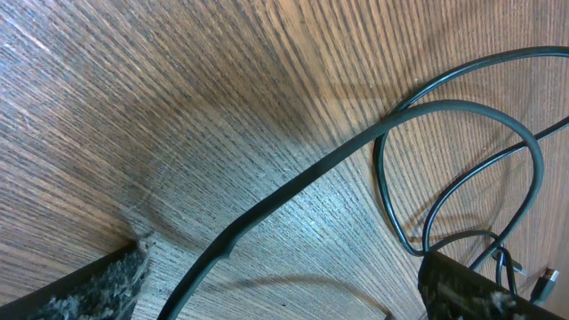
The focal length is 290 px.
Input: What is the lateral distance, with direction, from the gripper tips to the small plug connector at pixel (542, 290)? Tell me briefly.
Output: Estimate: 29.3cm to the right.
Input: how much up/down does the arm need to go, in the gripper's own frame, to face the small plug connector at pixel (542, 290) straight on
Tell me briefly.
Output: Just 20.3cm down.
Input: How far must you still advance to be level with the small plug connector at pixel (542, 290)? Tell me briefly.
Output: 15.7cm.
